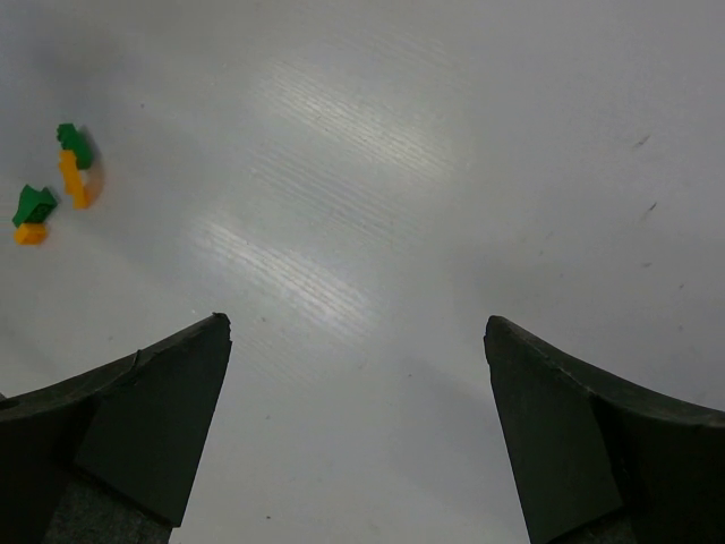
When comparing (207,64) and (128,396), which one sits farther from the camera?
(207,64)

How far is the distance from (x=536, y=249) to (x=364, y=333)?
0.115 m

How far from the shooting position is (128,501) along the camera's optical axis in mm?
89

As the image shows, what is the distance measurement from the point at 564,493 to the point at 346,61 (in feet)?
0.870

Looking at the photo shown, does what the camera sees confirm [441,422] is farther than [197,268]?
No

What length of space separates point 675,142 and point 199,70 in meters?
0.300

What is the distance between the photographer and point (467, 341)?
26.4 cm

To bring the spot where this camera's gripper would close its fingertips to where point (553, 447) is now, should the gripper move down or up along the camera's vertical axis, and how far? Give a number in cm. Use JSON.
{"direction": "down", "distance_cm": 1.9}

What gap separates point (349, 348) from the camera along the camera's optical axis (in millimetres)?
286

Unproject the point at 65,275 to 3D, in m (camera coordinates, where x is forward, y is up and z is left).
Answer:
(0.357, -0.005, 0.248)

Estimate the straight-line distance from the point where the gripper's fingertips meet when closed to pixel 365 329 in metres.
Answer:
0.135

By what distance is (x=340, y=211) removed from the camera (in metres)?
0.284

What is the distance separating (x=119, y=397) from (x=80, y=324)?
1.067 ft

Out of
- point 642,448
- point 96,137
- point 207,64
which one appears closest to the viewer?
point 642,448

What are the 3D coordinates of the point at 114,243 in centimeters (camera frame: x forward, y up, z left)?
(34.0, 2.0, 19.8)

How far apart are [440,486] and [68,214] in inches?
13.59

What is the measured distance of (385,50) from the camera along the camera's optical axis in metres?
0.271

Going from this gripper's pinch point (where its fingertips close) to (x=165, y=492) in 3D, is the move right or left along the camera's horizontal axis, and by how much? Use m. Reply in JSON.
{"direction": "left", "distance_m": 0.044}

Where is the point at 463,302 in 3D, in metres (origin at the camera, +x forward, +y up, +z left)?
(0.264, -0.019, -0.054)

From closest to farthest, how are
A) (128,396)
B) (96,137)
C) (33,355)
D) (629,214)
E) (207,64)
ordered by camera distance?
1. (128,396)
2. (629,214)
3. (207,64)
4. (96,137)
5. (33,355)

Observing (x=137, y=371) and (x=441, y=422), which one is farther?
(x=441, y=422)

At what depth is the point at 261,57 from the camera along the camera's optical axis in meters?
0.297

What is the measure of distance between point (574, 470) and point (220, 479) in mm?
302

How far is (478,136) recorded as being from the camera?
0.845 feet

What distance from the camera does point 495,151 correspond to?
25.5cm

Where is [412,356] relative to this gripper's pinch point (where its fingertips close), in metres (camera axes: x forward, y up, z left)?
(0.125, -0.035, -0.030)

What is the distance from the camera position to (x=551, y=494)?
9.5 centimetres
